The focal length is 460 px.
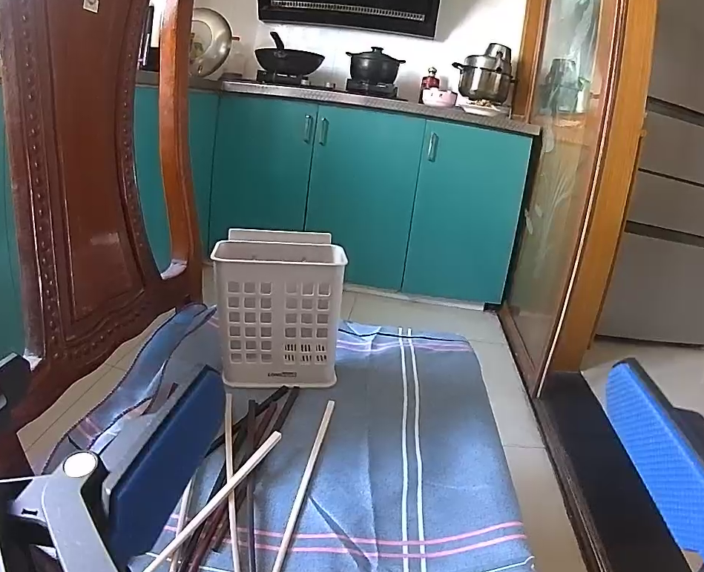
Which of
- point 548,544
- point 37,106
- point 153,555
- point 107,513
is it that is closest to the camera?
point 107,513

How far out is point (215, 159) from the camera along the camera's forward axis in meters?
1.818

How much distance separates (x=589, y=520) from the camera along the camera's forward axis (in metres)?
0.835

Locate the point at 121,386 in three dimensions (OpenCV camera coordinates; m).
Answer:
(-0.269, 0.120, 0.474)

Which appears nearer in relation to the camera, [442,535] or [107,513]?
[107,513]

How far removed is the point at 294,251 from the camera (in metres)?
0.547

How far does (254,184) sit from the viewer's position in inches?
72.23

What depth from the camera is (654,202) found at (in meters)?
1.499

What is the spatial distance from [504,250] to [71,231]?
5.535 ft

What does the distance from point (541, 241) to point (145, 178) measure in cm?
135.7

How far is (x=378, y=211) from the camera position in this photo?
1.811 m

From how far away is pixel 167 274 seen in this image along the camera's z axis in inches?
22.35

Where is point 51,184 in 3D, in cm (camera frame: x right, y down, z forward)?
(-28.4, -8.4, 35.2)

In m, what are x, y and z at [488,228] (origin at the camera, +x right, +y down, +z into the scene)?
(0.550, -0.231, 1.780)

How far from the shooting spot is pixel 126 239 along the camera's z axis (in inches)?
18.72

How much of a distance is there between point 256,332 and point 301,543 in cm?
24.9

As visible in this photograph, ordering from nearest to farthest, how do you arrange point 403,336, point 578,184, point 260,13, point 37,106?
point 37,106
point 403,336
point 578,184
point 260,13

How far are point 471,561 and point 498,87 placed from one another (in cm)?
204.9

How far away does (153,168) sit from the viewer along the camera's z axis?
4.535 feet

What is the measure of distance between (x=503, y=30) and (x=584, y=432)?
1.906 meters

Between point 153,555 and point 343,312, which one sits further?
point 343,312

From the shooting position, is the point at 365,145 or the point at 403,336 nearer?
the point at 403,336

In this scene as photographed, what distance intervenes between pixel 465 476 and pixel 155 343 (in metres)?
0.394
